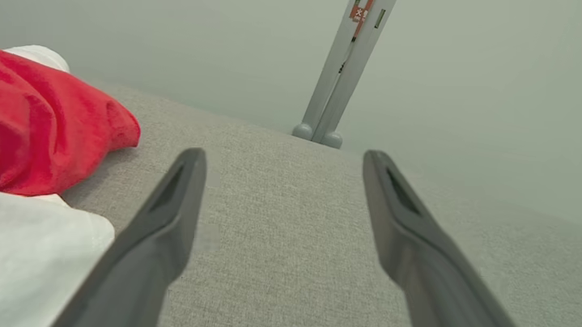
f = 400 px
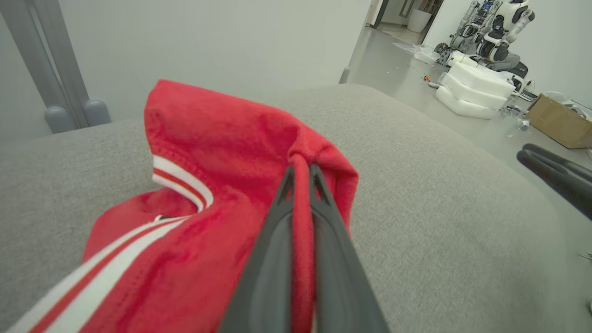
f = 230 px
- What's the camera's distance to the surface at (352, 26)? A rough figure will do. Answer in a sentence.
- Looking through the camera, the surface at (352, 26) is about 89 cm away.
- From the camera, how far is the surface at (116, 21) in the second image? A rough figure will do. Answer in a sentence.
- The surface at (116, 21) in the second image lies at roughly 42 cm from the camera.
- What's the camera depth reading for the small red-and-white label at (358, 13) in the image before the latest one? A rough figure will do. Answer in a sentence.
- The small red-and-white label at (358, 13) in the image before the latest one appears at a camera distance of 70 cm.
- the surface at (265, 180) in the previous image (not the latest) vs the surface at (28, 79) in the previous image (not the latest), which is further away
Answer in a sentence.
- Between the surface at (265, 180) in the previous image (not the latest) and the surface at (28, 79) in the previous image (not the latest), the object deeper in the scene is the surface at (265, 180) in the previous image (not the latest).
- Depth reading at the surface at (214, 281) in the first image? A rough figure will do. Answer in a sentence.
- From where the picture was taken, the surface at (214, 281) in the first image is about 26 cm away.
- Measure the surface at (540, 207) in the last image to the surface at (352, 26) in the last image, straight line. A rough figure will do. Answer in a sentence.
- The segment joining the surface at (540, 207) in the last image and the surface at (352, 26) in the last image has a length of 83 cm.
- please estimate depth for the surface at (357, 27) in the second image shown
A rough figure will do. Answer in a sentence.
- The camera sees the surface at (357, 27) in the second image shown at a depth of 91 cm.
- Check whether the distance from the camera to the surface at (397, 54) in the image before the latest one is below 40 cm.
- No
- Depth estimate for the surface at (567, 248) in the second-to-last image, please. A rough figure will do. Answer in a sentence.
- The surface at (567, 248) in the second-to-last image appears at a camera distance of 47 cm.
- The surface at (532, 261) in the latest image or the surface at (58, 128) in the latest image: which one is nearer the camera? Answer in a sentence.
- Of the two, the surface at (532, 261) in the latest image and the surface at (58, 128) in the latest image, the one nearest the camera is the surface at (532, 261) in the latest image.
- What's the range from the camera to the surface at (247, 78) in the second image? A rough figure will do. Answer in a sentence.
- The z-distance from the camera to the surface at (247, 78) in the second image is 70 cm.
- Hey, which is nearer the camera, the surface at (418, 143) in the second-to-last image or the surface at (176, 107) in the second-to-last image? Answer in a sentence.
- Checking the surface at (418, 143) in the second-to-last image against the surface at (176, 107) in the second-to-last image, the one with less depth is the surface at (176, 107) in the second-to-last image.
